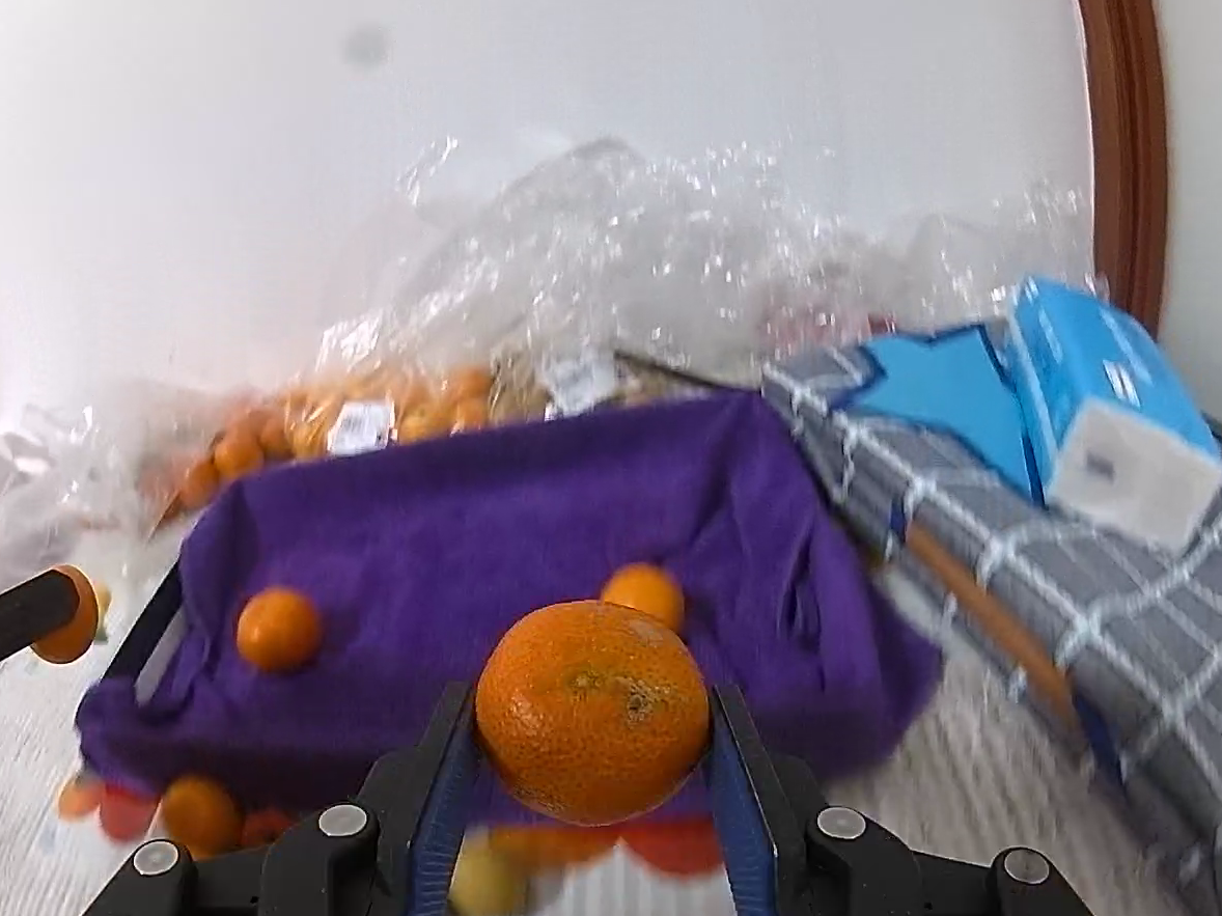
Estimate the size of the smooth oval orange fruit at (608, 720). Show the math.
Physical span ~ 3.9 cm
Edges: (487, 664), (696, 762)
Apparent span = sqrt((696 - 487)**2 + (762 - 664)**2) = 231 px
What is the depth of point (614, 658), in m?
0.104
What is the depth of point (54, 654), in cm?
14.5
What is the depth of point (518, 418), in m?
0.384
